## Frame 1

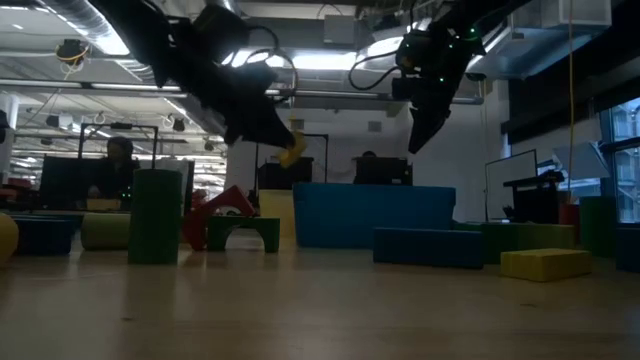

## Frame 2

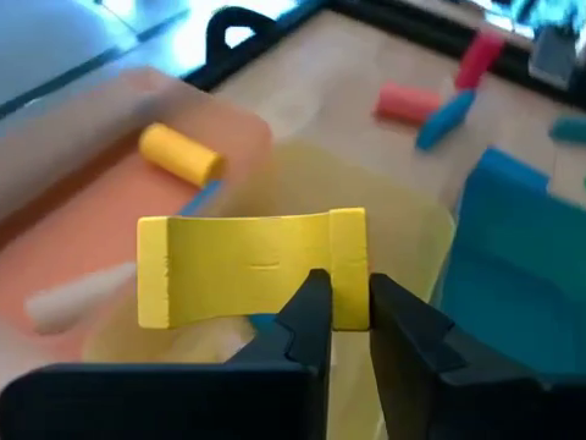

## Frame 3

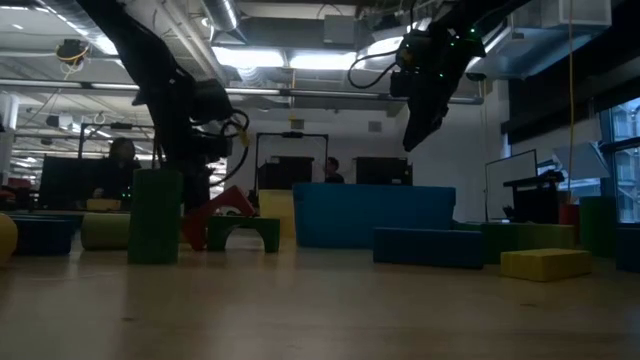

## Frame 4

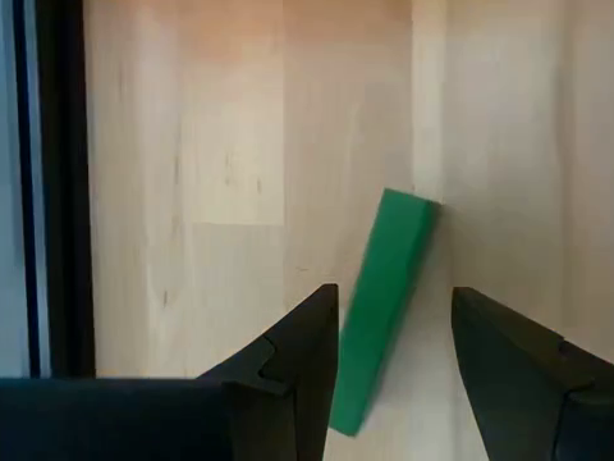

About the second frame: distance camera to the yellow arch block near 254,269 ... 11 centimetres.
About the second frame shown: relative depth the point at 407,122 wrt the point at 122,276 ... 18 centimetres.
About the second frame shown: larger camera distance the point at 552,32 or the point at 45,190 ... The point at 552,32.
